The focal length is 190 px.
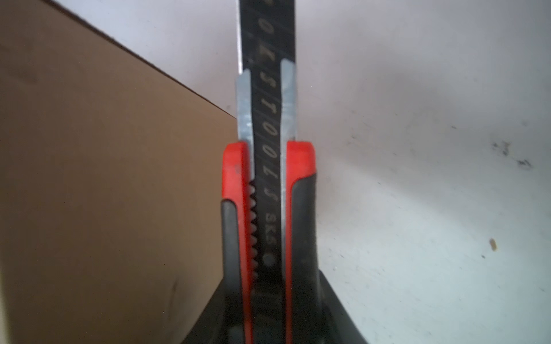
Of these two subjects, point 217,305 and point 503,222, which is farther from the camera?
point 503,222

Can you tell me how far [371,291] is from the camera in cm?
17.9

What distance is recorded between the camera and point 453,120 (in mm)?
163

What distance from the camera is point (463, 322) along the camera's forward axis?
0.167 m

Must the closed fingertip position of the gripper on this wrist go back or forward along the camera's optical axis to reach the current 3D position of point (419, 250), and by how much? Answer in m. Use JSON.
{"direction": "forward", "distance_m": 0.077}

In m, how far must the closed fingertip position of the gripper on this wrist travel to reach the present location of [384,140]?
0.147

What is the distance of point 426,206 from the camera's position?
169 millimetres

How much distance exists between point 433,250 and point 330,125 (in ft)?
0.450

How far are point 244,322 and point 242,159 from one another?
0.049 m

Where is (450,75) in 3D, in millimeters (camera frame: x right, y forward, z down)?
(148, 162, -74)

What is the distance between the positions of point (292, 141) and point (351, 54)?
159mm

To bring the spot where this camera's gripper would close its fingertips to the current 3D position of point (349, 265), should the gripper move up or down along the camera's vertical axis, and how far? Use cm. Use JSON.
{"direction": "down", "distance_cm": 3.4}

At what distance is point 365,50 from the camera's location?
0.173 m

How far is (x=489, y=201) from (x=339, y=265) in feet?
0.441

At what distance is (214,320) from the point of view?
57 millimetres

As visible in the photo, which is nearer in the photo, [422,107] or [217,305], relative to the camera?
[217,305]

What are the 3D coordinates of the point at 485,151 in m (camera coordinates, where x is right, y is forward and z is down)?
(0.174, 0.160, -0.014)

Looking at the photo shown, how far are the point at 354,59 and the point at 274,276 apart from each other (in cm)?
18.2

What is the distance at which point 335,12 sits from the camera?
177 millimetres

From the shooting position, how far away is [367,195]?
177 mm

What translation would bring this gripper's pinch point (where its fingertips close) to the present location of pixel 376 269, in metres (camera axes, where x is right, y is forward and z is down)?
(0.095, 0.084, 0.036)

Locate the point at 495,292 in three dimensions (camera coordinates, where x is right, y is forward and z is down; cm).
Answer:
(18.6, 16.2, 9.8)

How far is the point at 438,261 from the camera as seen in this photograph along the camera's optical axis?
0.169 meters

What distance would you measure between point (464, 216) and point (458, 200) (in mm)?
13
